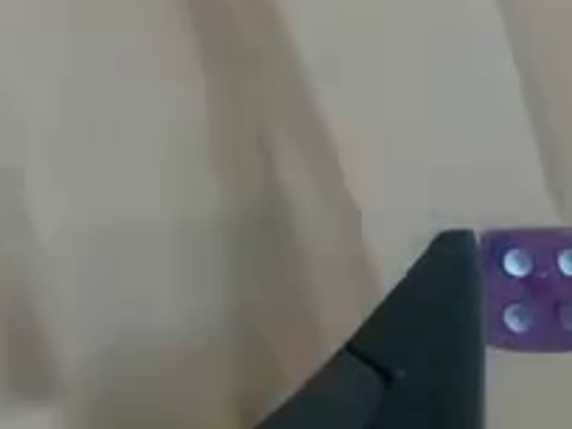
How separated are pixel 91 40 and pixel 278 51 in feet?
0.11

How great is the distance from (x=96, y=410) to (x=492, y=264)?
0.279ft

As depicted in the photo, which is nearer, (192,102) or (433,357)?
(433,357)

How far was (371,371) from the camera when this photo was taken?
7.2 cm

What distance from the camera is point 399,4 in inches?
6.37

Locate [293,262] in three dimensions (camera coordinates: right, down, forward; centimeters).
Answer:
(0.2, 0.8, 15.9)

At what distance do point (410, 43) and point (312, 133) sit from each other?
2.4cm

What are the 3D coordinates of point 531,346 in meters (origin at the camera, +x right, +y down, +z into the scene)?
(0.027, 0.014, 0.098)

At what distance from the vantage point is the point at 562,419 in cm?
15.1

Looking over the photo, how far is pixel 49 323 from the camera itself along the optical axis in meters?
0.16

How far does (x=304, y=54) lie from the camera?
163 mm

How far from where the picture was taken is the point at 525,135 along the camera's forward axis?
15.7cm

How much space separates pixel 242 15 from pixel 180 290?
0.160 ft

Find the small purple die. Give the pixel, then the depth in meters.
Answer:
(534, 295), 0.097 meters

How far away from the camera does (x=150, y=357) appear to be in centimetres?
16.0

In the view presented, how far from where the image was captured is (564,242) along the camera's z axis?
3.91 inches

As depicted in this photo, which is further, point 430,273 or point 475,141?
point 475,141

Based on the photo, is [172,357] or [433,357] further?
[172,357]
